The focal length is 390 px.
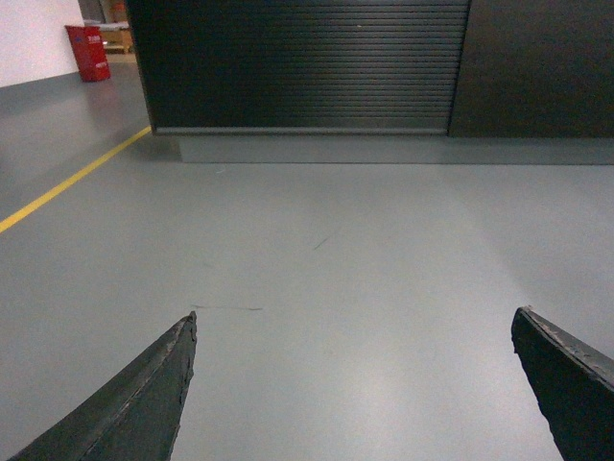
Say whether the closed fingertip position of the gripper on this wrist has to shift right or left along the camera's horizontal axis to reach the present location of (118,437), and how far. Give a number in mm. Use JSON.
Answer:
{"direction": "left", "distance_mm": 44}

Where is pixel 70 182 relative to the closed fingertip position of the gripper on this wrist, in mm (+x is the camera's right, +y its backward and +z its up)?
(-1085, -1592, 269)

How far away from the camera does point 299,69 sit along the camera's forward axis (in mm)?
1560

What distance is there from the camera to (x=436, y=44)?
149.1 cm

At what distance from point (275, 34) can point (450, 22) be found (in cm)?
66.3

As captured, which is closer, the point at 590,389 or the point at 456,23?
the point at 590,389

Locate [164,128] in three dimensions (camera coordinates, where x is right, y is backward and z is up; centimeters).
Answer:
(-67.0, -171.6, 49.2)

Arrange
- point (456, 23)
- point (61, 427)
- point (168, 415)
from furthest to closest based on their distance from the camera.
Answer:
point (456, 23) > point (168, 415) > point (61, 427)

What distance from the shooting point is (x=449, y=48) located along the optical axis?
1.494 meters

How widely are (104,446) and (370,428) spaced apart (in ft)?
2.385

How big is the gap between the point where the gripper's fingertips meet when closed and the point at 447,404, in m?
0.753

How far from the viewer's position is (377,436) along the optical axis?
0.694 metres

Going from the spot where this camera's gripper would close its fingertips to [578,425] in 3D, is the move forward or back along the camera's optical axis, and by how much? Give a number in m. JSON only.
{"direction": "back", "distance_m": 0.025}

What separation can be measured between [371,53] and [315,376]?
4.129 ft

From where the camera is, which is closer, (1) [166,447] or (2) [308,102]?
(1) [166,447]

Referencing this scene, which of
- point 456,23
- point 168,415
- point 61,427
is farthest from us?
point 456,23

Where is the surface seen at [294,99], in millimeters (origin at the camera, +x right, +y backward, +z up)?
(-89, -1620, 584)

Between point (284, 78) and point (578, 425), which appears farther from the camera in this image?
point (284, 78)

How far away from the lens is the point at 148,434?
7.9 cm

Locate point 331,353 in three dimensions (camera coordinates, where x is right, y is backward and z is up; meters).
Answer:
(0.036, -0.861, -0.256)

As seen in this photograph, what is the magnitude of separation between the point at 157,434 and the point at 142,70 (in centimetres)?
178.6

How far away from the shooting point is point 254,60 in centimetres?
155.3

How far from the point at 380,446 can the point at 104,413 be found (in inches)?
27.92

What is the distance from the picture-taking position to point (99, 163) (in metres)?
1.897

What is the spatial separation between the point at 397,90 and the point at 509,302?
976 mm

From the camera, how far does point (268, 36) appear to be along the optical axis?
4.942 ft

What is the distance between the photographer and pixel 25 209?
146.8cm
